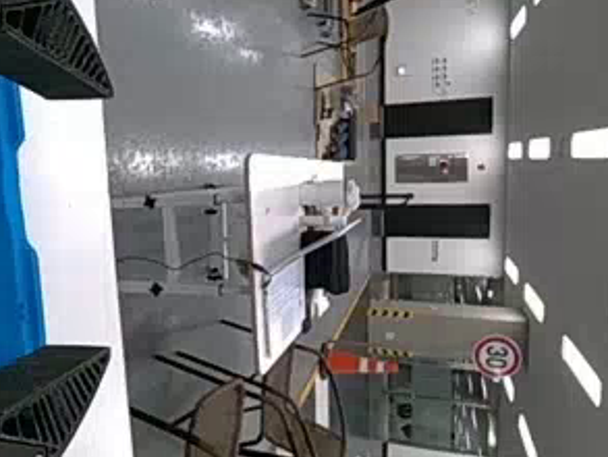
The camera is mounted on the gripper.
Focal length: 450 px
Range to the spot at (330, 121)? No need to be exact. 482 centimetres
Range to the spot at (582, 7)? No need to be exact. 488 centimetres
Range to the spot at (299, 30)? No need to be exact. 398 centimetres
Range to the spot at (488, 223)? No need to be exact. 851 centimetres
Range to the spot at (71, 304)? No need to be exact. 49 centimetres
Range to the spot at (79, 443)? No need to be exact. 50 centimetres
